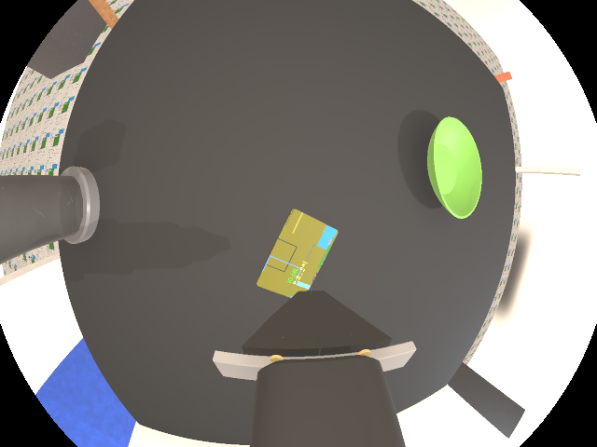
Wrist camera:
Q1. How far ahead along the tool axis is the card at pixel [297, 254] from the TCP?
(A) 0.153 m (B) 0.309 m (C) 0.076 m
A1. (C) 0.076 m

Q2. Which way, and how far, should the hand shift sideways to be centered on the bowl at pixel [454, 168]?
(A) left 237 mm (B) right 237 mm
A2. (B) right 237 mm

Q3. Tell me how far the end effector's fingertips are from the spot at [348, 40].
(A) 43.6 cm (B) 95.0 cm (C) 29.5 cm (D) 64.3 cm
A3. (C) 29.5 cm

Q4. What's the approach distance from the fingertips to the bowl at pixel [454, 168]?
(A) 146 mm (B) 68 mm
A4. (A) 146 mm

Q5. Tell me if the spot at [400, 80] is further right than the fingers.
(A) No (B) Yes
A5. (B) Yes

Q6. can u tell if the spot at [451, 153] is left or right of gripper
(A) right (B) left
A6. (A) right

